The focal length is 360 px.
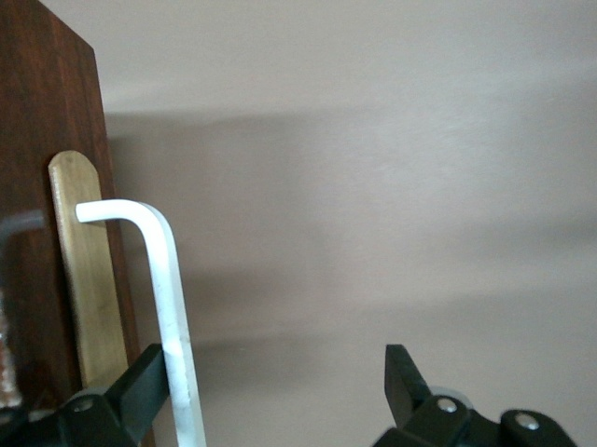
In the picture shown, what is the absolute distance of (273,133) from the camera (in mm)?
283

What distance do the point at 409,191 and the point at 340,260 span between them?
77 mm

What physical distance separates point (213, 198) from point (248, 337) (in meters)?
0.11

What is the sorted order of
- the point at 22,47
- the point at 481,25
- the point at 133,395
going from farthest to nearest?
the point at 481,25 > the point at 22,47 > the point at 133,395

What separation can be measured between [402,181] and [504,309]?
130 millimetres

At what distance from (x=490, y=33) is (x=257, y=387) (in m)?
0.33

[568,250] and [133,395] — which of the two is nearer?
[133,395]

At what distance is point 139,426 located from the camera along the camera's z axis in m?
0.12

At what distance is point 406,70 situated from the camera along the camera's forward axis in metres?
0.28

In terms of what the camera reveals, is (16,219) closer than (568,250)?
Yes

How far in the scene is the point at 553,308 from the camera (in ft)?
0.93

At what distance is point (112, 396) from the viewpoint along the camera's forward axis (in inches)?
4.44

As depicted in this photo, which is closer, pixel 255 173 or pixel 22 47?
pixel 22 47

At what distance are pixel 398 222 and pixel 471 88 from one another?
11.8cm

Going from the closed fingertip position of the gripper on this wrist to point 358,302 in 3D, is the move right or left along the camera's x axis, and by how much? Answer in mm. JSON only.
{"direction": "right", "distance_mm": 55}

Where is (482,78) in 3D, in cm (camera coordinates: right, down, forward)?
(14.1, -11.6, 27.8)

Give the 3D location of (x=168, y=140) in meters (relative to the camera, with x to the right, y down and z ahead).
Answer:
(-0.105, -0.069, 0.284)

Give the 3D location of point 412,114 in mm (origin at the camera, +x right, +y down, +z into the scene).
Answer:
(87, -88, 280)

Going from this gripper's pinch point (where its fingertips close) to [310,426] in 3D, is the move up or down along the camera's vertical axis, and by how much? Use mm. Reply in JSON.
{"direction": "down", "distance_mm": 98}

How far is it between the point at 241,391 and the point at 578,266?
0.28m

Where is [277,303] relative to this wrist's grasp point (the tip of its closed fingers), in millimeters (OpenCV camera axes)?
(-9, -2, 122)

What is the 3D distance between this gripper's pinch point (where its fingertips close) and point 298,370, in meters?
0.13

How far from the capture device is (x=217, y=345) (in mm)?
288

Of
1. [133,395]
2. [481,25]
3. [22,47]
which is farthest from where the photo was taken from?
[481,25]

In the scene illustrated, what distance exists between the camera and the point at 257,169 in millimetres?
284

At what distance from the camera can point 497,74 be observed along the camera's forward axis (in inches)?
10.95

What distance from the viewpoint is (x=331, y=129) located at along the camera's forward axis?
28.2cm
